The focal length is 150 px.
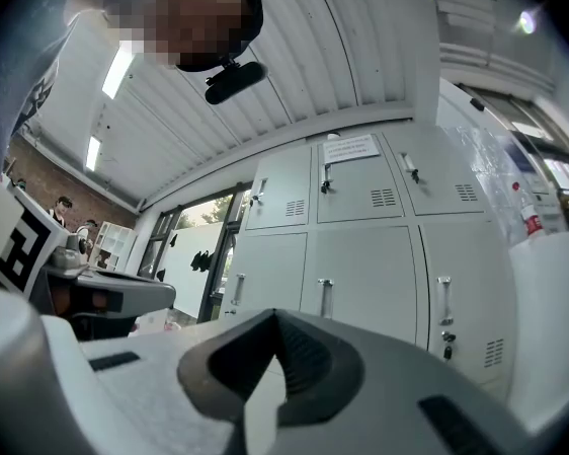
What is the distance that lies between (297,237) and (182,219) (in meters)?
2.87

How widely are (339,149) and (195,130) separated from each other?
76.63 inches

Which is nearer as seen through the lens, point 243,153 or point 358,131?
point 358,131

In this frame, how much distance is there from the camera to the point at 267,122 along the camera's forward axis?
1.55 meters

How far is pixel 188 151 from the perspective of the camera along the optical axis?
6.292 ft

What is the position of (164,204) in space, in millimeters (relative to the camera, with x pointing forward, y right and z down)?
(2804, -2616, -540)

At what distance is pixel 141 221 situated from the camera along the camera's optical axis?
114.15 inches

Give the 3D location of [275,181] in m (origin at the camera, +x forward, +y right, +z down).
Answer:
(0.657, -0.037, -0.200)

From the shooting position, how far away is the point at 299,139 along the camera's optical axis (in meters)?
1.52

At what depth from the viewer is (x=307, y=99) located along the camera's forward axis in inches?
50.47

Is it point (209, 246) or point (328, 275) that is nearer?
point (328, 275)

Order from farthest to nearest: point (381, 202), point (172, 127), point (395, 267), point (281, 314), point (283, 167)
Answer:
point (172, 127) → point (283, 167) → point (381, 202) → point (395, 267) → point (281, 314)

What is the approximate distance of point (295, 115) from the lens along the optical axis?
4.751ft

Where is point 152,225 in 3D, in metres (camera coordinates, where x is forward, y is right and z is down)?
(2.869, -3.064, -0.081)

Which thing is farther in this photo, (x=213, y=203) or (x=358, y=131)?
(x=213, y=203)

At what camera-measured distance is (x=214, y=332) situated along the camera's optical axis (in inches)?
2.52

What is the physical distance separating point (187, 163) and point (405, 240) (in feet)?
9.21

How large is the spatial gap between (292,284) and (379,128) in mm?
1579

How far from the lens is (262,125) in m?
1.58

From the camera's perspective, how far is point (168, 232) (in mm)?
2480

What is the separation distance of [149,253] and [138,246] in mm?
353

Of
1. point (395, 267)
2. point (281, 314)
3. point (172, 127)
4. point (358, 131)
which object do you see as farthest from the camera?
point (172, 127)

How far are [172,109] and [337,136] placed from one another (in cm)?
198.9
